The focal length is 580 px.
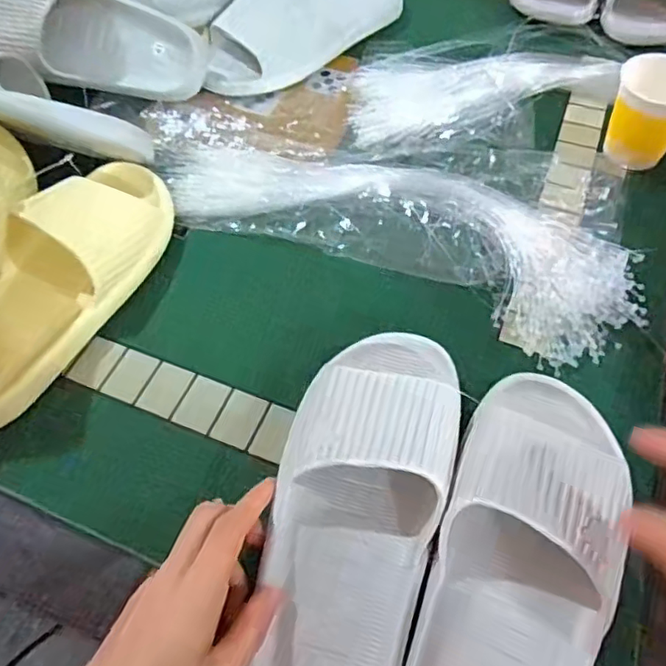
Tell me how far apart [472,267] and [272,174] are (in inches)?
7.71

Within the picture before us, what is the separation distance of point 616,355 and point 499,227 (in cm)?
13.7

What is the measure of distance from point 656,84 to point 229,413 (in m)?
0.450

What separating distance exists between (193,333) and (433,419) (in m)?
0.206

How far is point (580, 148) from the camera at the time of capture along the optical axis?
552 mm

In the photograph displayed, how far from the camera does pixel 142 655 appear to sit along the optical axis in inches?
11.46

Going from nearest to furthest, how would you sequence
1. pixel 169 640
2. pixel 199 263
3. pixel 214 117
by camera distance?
pixel 169 640 → pixel 199 263 → pixel 214 117

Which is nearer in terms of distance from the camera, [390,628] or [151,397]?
[390,628]

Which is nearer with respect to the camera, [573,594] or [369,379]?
[573,594]

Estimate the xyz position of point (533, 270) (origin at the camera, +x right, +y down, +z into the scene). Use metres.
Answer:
(0.162, -0.051, 0.460)

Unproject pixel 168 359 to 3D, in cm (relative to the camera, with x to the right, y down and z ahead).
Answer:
(-12.6, 1.9, 45.6)

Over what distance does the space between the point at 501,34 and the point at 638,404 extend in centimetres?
43.8

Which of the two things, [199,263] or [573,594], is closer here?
[573,594]

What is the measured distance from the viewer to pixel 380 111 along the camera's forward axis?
56.9 cm

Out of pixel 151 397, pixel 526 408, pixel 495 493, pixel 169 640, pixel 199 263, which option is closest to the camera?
pixel 169 640

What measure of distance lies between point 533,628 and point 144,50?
601 mm

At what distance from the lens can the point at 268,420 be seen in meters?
0.430

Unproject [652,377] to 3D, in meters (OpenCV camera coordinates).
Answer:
(0.239, 0.032, 0.429)

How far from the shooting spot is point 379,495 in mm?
378

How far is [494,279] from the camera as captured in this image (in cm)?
46.9

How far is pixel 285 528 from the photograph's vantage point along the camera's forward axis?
1.188 feet

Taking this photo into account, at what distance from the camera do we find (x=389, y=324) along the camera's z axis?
0.468m

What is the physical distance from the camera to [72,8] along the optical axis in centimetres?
55.4
